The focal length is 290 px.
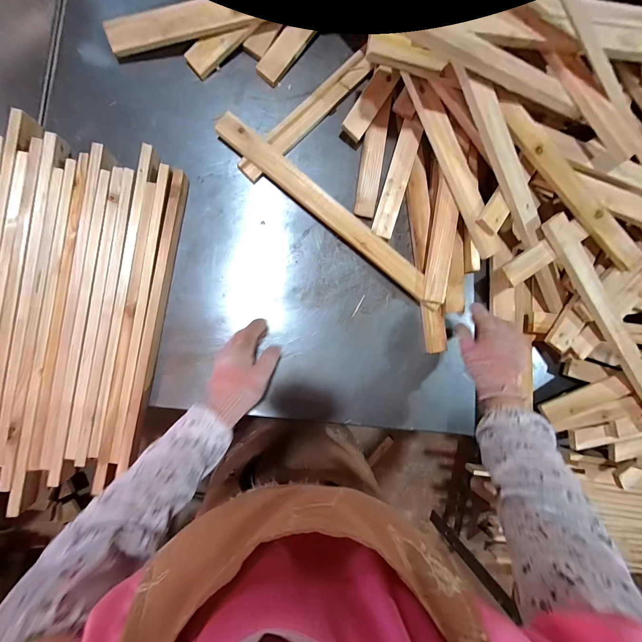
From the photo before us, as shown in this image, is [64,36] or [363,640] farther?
[64,36]

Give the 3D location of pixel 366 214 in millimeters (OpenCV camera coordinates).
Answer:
(85, -198, 540)

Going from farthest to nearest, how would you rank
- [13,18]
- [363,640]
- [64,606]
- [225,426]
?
1. [13,18]
2. [225,426]
3. [64,606]
4. [363,640]

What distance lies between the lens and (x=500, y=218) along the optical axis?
1.634ft

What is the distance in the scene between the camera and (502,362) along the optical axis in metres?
0.45

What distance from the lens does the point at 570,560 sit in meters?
0.24

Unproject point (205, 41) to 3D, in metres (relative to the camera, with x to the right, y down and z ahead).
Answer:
(-0.186, -0.448, 0.466)

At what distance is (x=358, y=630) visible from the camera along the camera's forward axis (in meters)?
0.16

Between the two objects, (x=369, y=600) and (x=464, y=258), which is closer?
(x=369, y=600)

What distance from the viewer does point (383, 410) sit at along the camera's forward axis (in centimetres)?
56.2

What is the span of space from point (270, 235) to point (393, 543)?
47.4 centimetres

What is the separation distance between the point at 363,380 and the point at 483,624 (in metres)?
0.40

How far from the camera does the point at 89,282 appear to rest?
0.45 m

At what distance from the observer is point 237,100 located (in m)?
0.50

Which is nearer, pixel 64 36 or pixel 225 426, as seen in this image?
pixel 225 426

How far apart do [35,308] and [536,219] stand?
824 mm

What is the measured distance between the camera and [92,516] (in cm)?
31.5

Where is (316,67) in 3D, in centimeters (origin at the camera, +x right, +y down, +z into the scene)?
(-0.9, -45.6, 52.2)

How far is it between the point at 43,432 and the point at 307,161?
618 millimetres

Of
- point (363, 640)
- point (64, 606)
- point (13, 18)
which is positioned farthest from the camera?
point (13, 18)

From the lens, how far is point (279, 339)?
53.5 cm

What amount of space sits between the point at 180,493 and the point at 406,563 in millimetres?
291

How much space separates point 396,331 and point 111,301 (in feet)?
1.61
